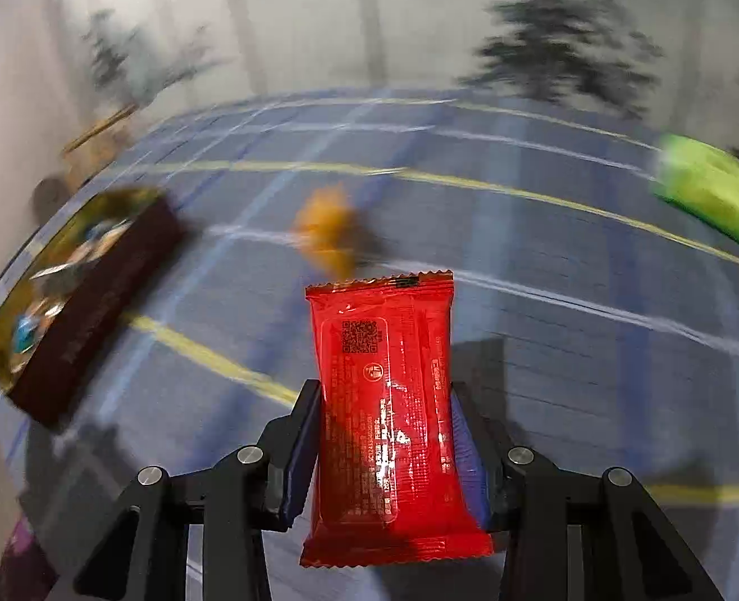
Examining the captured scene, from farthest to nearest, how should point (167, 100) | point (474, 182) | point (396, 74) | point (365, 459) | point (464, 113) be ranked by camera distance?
1. point (167, 100)
2. point (396, 74)
3. point (464, 113)
4. point (474, 182)
5. point (365, 459)

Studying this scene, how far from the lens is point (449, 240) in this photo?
0.238 m

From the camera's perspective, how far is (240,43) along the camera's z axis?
98.0cm

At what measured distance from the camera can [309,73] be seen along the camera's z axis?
101.6 centimetres

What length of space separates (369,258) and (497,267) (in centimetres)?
8.7

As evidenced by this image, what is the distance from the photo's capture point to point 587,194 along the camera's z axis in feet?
0.843

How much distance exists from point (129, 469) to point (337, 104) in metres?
0.530

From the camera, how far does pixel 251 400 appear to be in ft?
0.585

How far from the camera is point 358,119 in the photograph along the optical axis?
0.415 meters

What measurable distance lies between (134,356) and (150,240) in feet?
0.357

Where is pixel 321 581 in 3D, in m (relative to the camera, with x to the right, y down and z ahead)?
(-0.023, 0.123, 0.114)

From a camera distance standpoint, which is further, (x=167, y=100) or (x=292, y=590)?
(x=167, y=100)

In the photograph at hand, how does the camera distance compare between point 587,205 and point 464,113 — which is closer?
point 587,205

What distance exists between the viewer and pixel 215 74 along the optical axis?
113.8cm

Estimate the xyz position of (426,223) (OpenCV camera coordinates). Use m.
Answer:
(0.042, -0.058, 0.253)

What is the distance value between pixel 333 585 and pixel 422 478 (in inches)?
3.11

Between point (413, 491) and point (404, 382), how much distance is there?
37 mm

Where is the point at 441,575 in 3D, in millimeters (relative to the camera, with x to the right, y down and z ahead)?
(29, 116, 110)

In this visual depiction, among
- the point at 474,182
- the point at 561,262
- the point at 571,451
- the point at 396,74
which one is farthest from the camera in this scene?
the point at 396,74

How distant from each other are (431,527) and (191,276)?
25.1 cm

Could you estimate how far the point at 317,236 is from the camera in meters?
0.217

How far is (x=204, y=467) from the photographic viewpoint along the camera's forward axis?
15.4cm

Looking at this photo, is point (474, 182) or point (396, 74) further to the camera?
point (396, 74)
